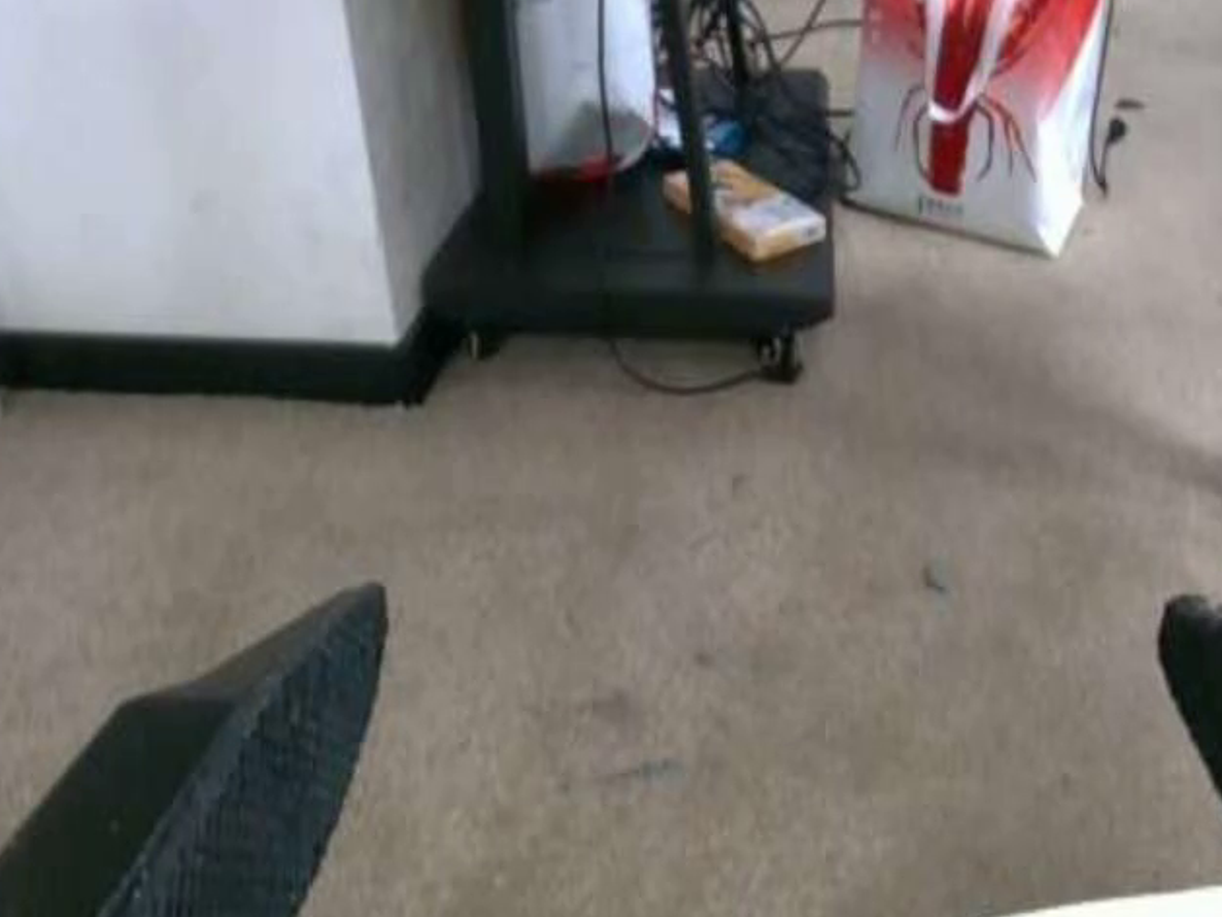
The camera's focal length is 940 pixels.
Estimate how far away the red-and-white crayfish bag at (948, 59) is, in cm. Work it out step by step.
Actual size ≈ 29.0 cm
Edge pixels: (860, 52), (1104, 73)
Apparent size = √((1104 − 860)² + (73 − 52)²) = 245 px
Depth = focal length × actual size / apparent size = 940 × 29.0 / 245 = 111.3 cm
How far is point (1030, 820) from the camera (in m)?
0.583
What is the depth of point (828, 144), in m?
1.208
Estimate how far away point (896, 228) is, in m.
1.219
